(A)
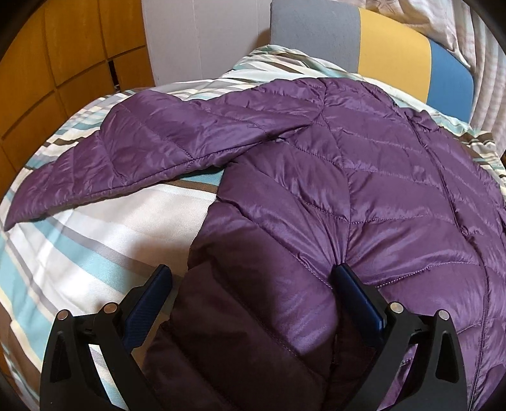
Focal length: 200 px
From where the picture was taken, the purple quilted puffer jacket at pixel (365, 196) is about 12.9 cm away.
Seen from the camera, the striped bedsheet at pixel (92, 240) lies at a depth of 12.6 cm.
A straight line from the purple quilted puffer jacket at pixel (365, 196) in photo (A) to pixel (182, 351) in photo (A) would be 15.2 cm long.
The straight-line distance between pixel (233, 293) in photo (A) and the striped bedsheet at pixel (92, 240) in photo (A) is 13.2 cm.
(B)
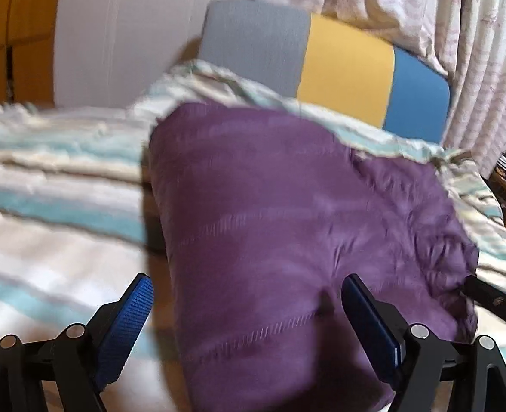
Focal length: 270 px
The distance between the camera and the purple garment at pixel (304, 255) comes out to 13.2 cm.
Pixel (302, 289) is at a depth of 11.7 cm.
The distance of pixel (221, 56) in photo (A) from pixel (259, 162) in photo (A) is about 125.8 cm.
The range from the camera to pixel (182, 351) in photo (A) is 7.6 cm.
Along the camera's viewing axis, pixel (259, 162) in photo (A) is 15.6 cm out.
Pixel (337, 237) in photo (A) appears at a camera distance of 11.0 cm.
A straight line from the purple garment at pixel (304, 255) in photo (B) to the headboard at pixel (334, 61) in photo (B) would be 96.2 cm long.
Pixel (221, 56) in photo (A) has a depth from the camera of 99.2 cm.
